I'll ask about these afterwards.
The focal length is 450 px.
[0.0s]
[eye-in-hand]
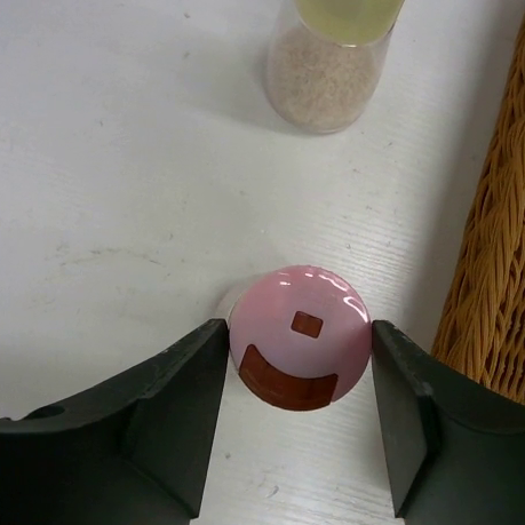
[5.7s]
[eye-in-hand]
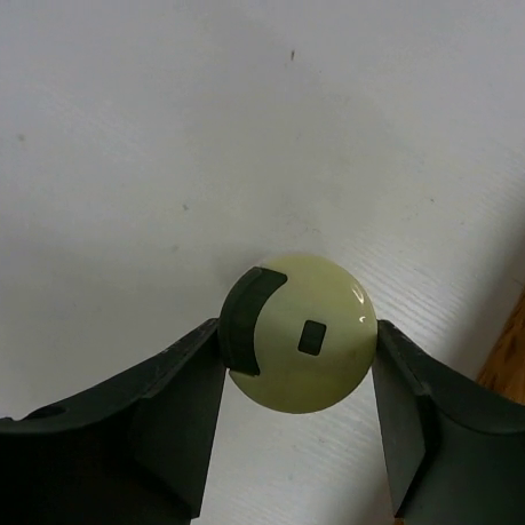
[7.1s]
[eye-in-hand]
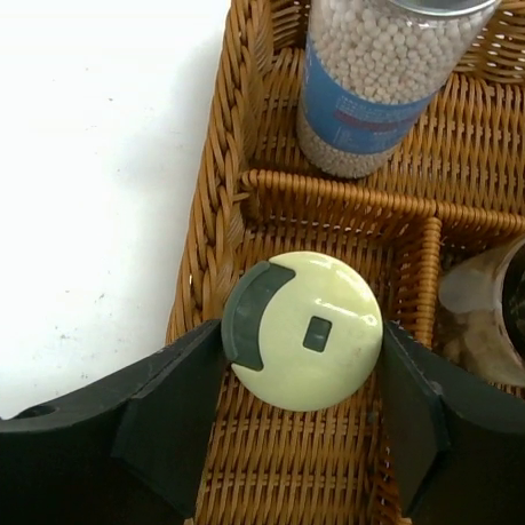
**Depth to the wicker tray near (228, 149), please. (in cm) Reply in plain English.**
The wicker tray near (228, 149) sits about 19.6 centimetres away.

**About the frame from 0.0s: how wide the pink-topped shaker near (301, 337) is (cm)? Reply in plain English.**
My estimate is 4.5 centimetres.

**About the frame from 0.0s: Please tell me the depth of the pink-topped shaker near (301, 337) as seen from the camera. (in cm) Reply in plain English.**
Close to 13.9 centimetres.

